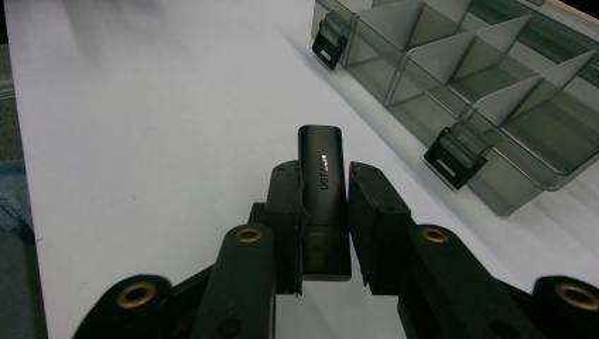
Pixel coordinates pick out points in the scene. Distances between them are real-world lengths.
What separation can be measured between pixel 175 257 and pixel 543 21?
28.1 cm

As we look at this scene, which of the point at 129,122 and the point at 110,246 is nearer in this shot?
the point at 110,246

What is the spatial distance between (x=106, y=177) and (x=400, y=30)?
0.220 m

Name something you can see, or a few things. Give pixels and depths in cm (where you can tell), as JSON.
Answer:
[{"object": "box", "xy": [481, 91]}, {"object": "small black adapter", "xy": [324, 194], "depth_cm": 9.1}]

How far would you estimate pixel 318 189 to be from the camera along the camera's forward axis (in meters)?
0.092

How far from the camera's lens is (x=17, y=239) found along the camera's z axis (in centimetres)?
20.6

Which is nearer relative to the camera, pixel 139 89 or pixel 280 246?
pixel 280 246

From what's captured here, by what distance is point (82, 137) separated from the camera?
0.552 feet

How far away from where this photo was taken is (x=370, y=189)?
0.078 m

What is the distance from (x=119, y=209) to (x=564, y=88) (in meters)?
0.298

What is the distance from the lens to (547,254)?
154 mm

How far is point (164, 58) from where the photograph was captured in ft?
0.715

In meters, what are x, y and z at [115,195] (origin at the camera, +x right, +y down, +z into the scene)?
(-0.090, 0.013, 0.149)

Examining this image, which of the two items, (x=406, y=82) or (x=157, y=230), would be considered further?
(x=406, y=82)

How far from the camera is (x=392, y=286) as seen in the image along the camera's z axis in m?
0.074

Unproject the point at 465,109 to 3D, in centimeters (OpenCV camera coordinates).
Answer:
(8.4, -3.0, 15.4)

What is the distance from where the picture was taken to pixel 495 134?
5.70 inches

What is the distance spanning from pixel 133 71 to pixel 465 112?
0.206 meters
